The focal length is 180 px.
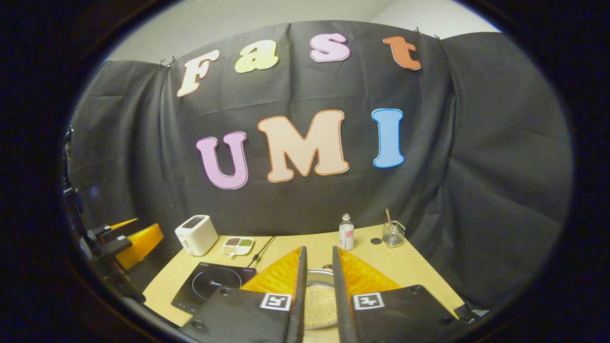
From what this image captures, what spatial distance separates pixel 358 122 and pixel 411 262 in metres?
0.736

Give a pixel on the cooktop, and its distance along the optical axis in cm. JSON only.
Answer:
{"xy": [211, 285], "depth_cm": 40.9}

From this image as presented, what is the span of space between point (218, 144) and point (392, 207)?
0.975 metres

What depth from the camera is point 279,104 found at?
2.434ft

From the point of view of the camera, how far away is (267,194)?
2.675 ft

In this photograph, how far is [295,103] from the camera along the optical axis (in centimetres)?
73.9

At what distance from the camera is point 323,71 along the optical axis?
703mm

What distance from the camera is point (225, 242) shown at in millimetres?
756

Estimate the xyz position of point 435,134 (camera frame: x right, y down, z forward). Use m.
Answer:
(0.697, -0.233, 0.701)

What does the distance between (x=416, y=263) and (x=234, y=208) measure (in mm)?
899

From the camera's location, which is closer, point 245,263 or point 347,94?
point 245,263

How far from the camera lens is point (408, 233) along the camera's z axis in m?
0.844

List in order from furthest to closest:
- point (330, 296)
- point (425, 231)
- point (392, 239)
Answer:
point (425, 231)
point (392, 239)
point (330, 296)

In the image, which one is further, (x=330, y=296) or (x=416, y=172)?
(x=416, y=172)

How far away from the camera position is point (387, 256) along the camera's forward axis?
55.9 cm

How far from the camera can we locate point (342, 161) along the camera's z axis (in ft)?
2.567

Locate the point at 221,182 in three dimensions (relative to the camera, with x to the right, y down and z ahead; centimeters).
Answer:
(-44.0, 6.4, 81.4)

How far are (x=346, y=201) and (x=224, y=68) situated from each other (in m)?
1.073
